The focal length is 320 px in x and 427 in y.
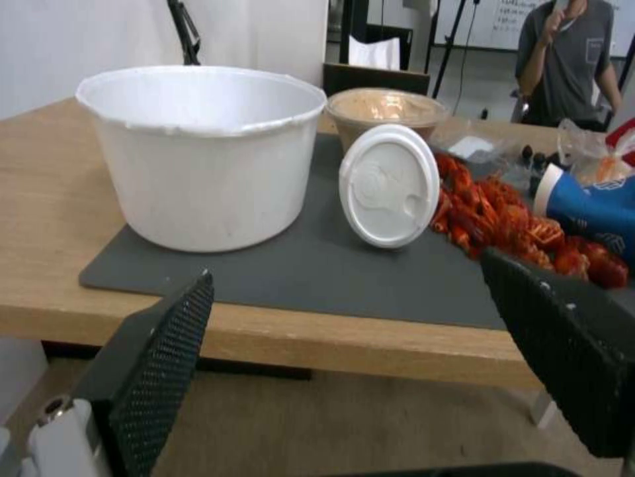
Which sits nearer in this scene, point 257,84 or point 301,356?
point 301,356

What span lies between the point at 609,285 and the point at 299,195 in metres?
0.301

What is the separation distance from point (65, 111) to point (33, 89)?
0.399 meters

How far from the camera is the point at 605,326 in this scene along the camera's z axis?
0.242 feet

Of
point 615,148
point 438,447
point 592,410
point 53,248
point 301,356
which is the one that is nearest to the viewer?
point 592,410

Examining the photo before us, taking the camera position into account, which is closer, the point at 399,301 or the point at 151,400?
the point at 151,400

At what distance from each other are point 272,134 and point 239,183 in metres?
0.041

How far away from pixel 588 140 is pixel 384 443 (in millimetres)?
871

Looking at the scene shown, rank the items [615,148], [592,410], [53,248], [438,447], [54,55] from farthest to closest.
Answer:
[438,447] → [54,55] → [615,148] → [53,248] → [592,410]

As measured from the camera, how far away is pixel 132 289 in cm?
25.3

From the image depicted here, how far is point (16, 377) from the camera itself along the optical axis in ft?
3.263

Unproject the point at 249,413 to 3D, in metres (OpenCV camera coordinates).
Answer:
(-0.222, 0.429, 1.072)

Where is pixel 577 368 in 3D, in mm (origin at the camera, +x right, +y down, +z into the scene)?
(62, 23, 76)

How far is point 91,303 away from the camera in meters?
0.244

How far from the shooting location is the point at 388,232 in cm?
30.3

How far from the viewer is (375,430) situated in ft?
3.477

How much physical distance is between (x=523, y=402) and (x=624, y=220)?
3.583 feet

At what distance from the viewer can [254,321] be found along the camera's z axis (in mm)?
243

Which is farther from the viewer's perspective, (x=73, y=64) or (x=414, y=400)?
(x=414, y=400)

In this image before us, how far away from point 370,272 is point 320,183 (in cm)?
16.2

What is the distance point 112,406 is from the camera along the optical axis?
6.6 cm

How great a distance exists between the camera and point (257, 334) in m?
0.237

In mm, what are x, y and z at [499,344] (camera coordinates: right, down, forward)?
(139, 58, 243)
